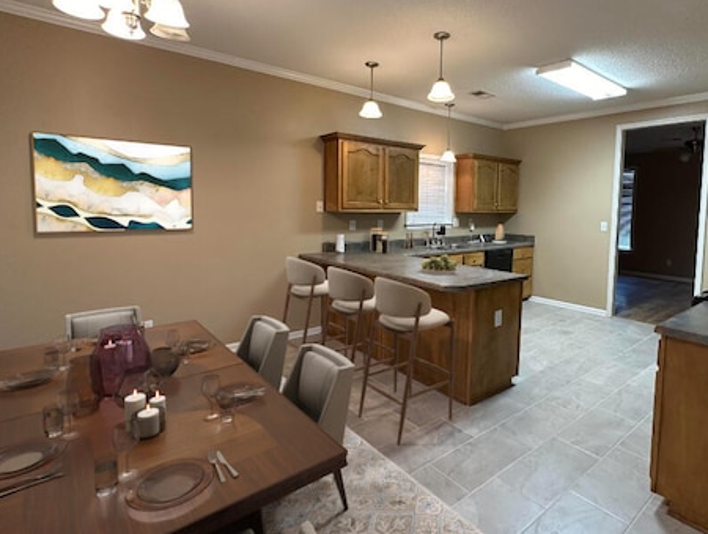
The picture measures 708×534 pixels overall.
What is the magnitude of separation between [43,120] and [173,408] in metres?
2.42

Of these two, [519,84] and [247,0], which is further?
[519,84]

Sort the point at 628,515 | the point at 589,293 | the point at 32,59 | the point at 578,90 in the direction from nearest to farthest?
the point at 628,515 < the point at 32,59 < the point at 578,90 < the point at 589,293

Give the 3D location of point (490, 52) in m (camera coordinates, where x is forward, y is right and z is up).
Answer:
(3.11, 1.03, 1.62)

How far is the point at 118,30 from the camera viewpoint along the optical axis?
1951 millimetres

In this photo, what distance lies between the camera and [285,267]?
414 cm

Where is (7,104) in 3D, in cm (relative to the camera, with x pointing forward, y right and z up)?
(297, -213, 102)

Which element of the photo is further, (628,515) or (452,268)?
(452,268)

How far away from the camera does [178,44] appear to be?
3426mm

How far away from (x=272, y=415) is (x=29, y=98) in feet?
9.05

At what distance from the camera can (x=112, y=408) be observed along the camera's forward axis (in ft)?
5.72

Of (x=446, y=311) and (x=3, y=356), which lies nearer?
(x=3, y=356)

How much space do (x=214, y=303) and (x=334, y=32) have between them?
7.72 ft

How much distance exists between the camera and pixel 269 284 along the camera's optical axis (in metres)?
4.17

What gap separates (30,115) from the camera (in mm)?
3045

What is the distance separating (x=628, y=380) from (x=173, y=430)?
3133mm

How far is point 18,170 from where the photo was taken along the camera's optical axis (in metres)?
3.07

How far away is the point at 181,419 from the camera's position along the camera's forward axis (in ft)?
5.39

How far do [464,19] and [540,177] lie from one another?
3.45 m

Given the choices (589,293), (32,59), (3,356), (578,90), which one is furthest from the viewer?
(589,293)

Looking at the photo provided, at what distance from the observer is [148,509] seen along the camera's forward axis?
1.24 m

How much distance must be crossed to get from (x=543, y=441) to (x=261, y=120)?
10.7ft

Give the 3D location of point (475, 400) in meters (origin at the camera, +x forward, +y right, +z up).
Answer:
(2.95, 0.83, -0.89)
